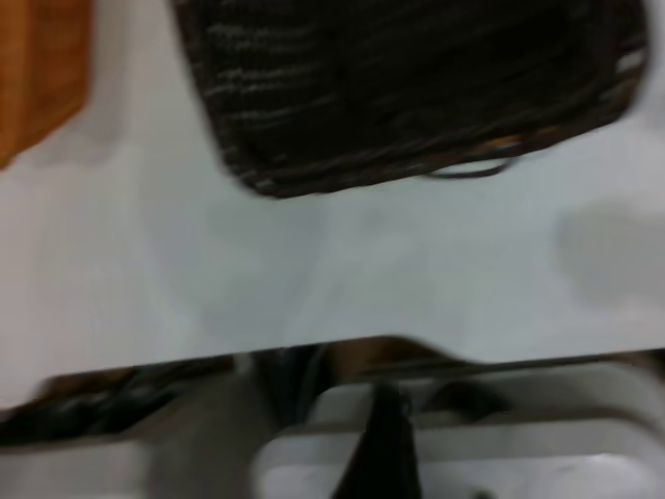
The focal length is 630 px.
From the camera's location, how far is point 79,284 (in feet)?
1.673

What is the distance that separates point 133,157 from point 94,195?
5.0cm

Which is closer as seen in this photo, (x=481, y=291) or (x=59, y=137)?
(x=481, y=291)

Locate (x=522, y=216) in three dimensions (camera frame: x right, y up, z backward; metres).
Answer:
(0.112, 0.022, -0.363)

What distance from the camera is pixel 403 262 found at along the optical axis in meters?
0.397

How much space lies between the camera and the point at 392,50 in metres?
0.372

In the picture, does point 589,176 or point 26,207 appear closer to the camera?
point 589,176

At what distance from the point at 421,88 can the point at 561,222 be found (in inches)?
4.34

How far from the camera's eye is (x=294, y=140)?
1.102ft

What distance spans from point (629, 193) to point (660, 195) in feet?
0.048

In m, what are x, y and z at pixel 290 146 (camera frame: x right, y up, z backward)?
(-0.019, 0.057, -0.331)

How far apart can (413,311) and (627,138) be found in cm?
15.6

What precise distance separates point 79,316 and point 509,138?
1.277 ft

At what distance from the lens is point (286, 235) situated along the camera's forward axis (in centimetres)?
42.7

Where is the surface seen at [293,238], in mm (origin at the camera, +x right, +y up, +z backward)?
(-23, 11, -426)

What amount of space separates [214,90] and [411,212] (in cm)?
14.0

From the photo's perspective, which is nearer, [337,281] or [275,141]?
[275,141]

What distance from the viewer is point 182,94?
43.9 cm

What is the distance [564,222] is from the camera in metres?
0.355

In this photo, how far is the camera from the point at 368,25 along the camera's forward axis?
1.231ft

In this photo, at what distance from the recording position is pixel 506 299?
1.230 feet
